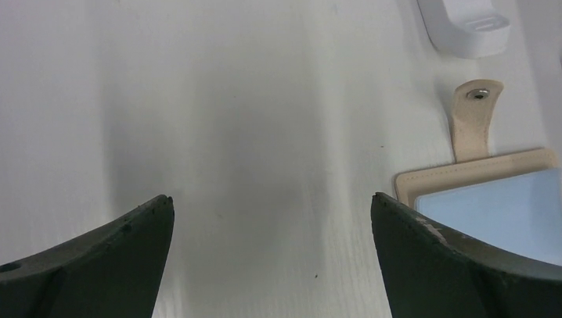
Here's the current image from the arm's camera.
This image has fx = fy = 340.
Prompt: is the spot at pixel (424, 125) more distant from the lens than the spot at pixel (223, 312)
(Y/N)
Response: Y

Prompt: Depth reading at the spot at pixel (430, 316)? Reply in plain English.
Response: Relative to the camera, the spot at pixel (430, 316) sits at a depth of 9.4 centimetres.

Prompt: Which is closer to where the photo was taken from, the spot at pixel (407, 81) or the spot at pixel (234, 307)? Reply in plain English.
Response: Out of the spot at pixel (407, 81) and the spot at pixel (234, 307), closest to the camera is the spot at pixel (234, 307).

